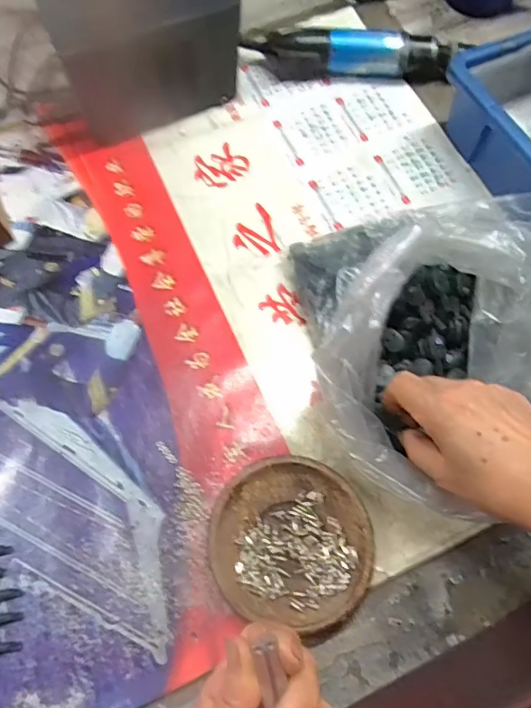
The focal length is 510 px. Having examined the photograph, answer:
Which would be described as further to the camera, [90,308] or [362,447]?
[90,308]

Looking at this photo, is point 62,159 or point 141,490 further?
point 62,159

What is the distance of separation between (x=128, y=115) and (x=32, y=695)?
47.4 centimetres

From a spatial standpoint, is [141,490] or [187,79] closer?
[141,490]

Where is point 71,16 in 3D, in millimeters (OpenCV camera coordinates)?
(-167, -290, 439)

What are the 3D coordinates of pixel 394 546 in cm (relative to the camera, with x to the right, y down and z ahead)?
(9.2, 13.8, 36.6)

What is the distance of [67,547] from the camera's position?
1.223 ft

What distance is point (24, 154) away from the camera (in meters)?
0.50

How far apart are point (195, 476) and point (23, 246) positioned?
0.27 meters

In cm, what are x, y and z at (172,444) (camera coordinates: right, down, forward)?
(-7.3, 7.1, 39.9)

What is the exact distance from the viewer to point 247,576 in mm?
353

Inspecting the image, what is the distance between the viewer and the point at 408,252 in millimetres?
351

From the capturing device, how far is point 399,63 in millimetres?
499

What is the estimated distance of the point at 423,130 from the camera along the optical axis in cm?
50.7

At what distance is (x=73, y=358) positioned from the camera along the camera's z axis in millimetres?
425

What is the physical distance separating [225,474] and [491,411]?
7.66 inches

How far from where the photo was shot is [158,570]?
1.196 feet

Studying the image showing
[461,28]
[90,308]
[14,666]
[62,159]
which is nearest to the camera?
[14,666]

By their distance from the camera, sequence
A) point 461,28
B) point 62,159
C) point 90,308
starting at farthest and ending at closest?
point 461,28 > point 62,159 > point 90,308

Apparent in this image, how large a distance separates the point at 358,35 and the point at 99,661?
1.900 feet

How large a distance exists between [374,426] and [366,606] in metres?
0.12

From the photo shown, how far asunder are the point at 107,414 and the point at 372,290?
0.749 feet

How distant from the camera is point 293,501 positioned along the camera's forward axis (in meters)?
0.38
